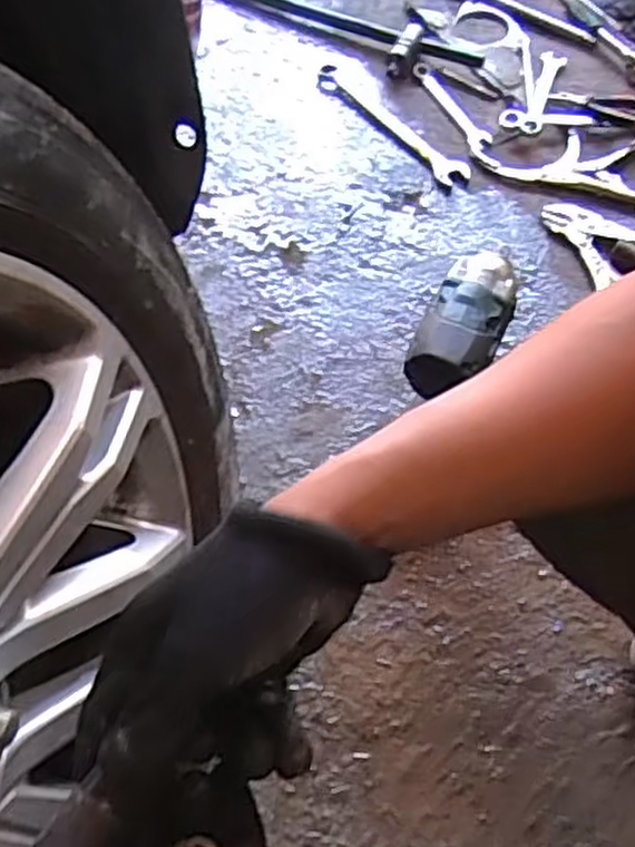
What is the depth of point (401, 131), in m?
1.059
